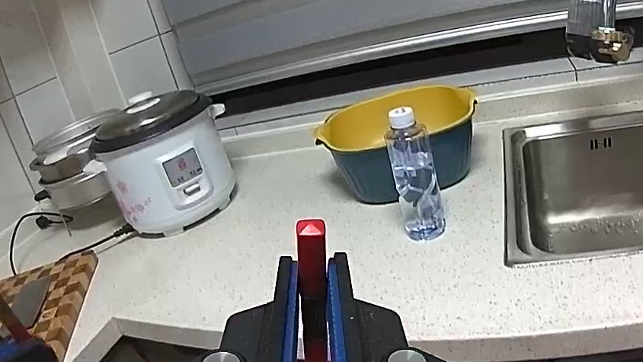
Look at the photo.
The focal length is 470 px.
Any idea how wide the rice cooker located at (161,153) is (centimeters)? 22.5 cm
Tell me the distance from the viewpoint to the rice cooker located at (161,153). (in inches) 31.1 in
